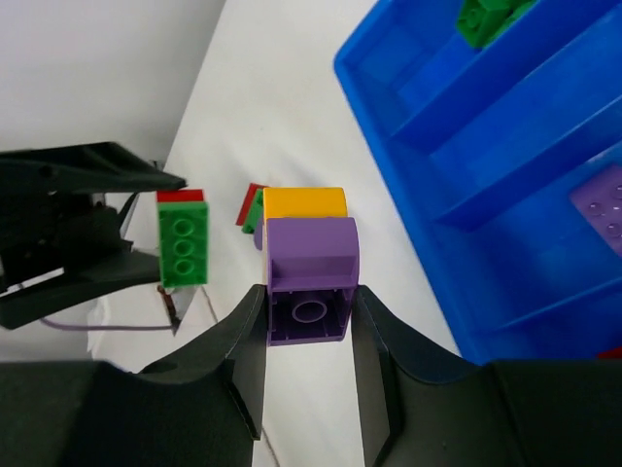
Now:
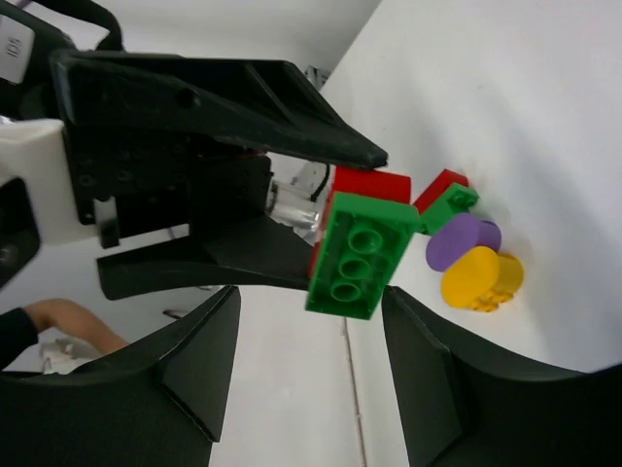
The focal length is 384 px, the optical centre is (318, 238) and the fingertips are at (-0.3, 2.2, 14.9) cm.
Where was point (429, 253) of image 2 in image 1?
[255, 242]
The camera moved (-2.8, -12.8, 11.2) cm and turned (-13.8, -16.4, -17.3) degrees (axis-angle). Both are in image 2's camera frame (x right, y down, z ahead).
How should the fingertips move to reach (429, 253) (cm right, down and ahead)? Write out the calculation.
Match in image 1: (255, 242)
Lens distortion: small
Without the rotation = (255, 242) rotated by (13.8, 16.4, 17.3) degrees = (380, 146)
Disparity in y = 146 - 253 = -107 px
Pixels from centre = 146 - 238 = -92 px
Depth = (focal length × move down - pixels from centre × move ahead) / disparity = (384 × (-12.8) - (-92) × 11.2) / (-107) = (-4915.2 - (-1030.4)) / (-107) = -3884.8 / (-107) = 36.3 cm
Right of the camera = (x - centre x) × depth / focal length = (429 - 318) × 36.3 / 384 = 10.5 cm
Down from the camera = (y - centre y) × depth / focal length = (253 - 238) × 36.3 / 384 = 1.4 cm
Offset = (right, down, depth) - fingertips = (10.5, 1.4, 36.3) - (-0.3, 2.2, 14.9) = (10.8, -0.8, 21.4) cm
If I closed now, would that point be between the fingertips? no
